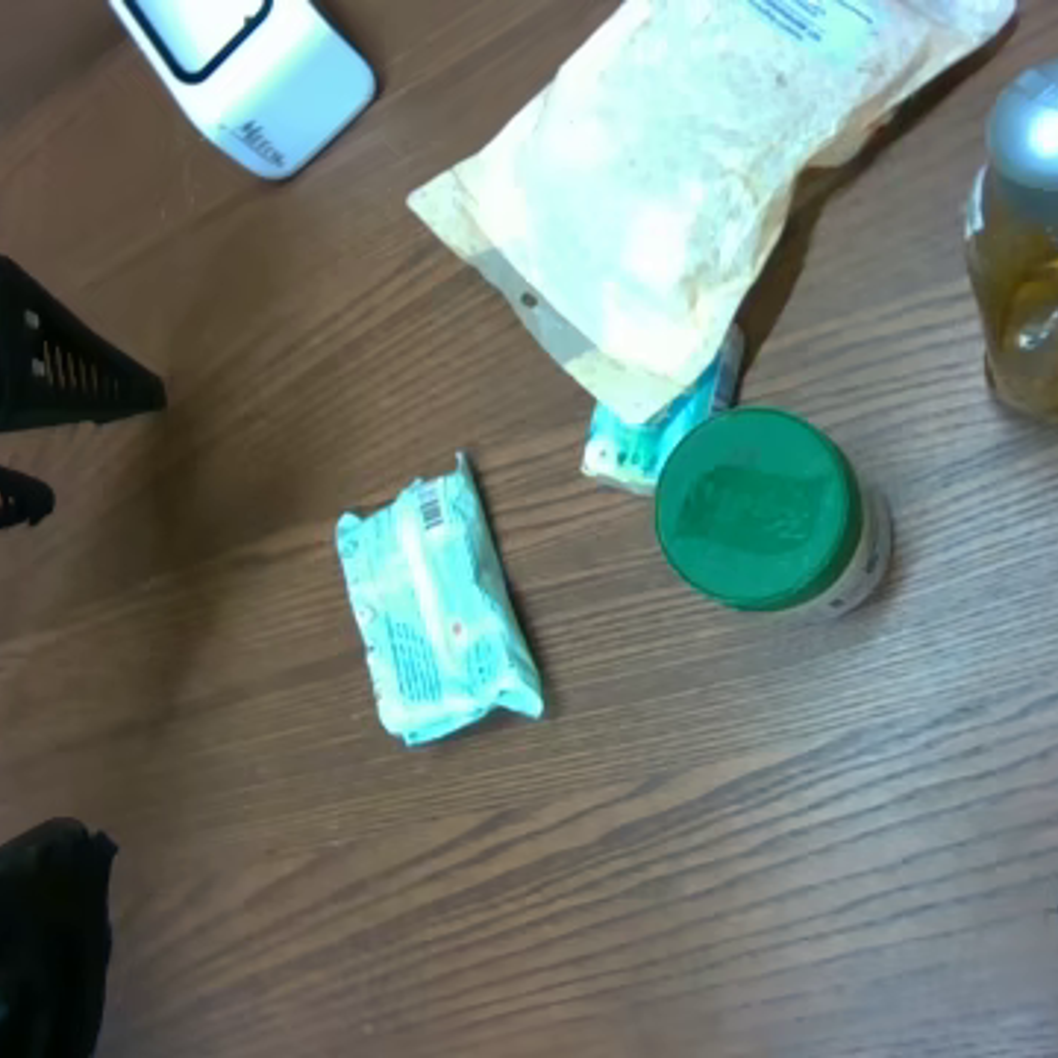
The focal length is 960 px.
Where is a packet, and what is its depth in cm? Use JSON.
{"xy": [427, 592], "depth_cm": 42.7}
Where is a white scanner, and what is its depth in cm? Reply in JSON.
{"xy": [271, 83], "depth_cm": 48.7}
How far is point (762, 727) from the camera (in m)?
0.377
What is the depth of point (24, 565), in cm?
58.6
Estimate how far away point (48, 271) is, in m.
0.625
